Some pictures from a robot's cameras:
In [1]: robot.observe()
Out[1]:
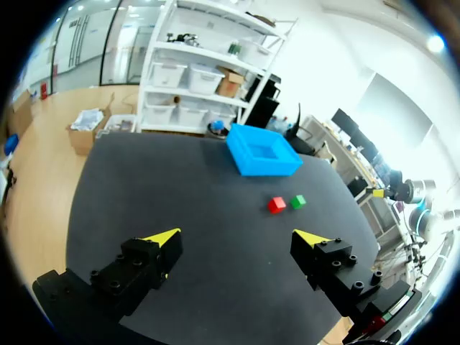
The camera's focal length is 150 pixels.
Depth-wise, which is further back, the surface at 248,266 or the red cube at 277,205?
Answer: red cube at 277,205
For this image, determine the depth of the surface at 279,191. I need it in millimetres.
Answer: 455
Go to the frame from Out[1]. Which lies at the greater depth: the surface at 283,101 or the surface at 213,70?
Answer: surface at 283,101
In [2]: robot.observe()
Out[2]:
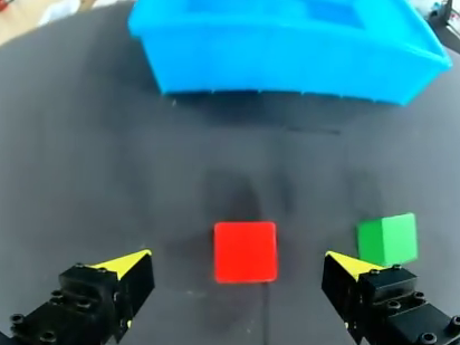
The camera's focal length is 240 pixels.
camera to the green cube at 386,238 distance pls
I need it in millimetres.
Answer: 111
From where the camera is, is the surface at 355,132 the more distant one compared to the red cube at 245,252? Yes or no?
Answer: yes
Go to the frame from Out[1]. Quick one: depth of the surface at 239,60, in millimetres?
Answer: 1108
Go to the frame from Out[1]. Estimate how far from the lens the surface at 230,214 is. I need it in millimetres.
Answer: 324
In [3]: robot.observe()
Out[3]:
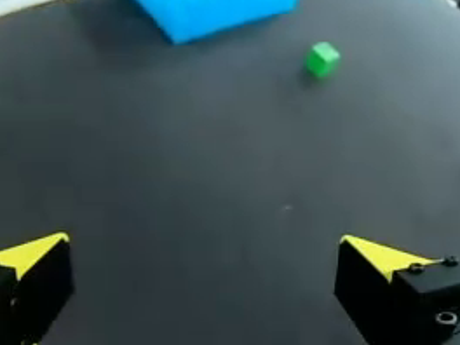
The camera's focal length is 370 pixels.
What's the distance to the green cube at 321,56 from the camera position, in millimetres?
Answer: 436
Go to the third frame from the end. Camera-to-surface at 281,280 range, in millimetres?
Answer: 254
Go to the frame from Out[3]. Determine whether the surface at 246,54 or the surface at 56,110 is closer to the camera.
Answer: surface at 56,110
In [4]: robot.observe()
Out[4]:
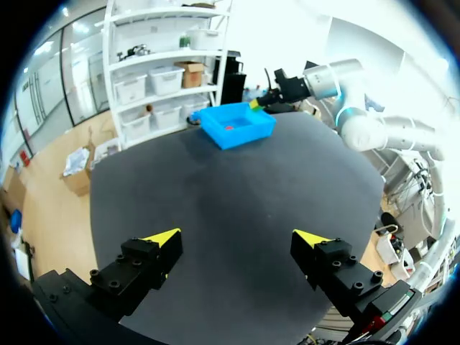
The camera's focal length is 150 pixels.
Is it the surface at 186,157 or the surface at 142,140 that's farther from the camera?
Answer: surface at 142,140
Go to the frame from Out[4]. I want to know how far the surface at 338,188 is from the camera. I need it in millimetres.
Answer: 440
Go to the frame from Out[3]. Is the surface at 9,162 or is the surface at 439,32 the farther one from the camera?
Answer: surface at 439,32
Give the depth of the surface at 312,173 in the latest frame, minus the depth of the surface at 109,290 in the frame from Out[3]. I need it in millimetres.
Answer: 197
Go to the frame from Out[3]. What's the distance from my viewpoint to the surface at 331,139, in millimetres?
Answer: 401
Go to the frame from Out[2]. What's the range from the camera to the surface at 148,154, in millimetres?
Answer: 152
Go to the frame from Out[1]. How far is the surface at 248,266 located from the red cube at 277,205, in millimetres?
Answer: 170
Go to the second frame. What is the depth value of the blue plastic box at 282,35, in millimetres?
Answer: 113
